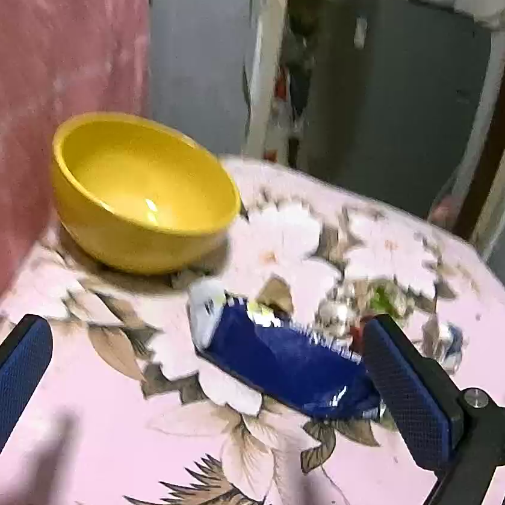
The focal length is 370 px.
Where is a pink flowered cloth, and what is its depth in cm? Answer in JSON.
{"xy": [140, 456], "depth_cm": 14.2}
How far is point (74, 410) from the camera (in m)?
0.153
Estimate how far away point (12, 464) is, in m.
0.121
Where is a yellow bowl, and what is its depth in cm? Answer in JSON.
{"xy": [144, 192], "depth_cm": 31.6}
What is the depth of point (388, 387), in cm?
8.4
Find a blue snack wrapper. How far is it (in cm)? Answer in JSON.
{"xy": [278, 360], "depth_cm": 18.7}
